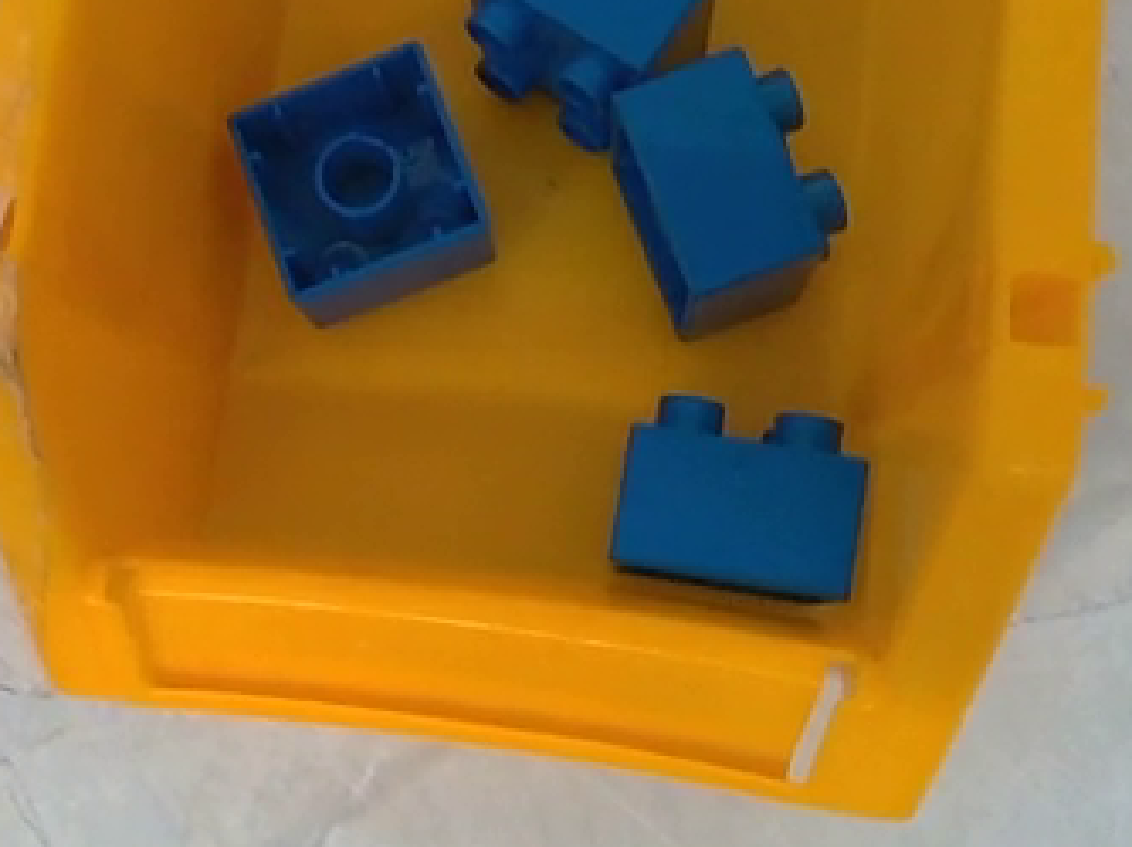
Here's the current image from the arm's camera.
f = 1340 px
- the blue lego seen at (354,160) real width (centimeters): 3.2
- farther of the orange-yellow container and the blue brick seen at (588,1): orange-yellow container
- estimated 3D distance, the blue brick seen at (588,1) to the orange-yellow container seen at (272,516) (centimeters): 9.2
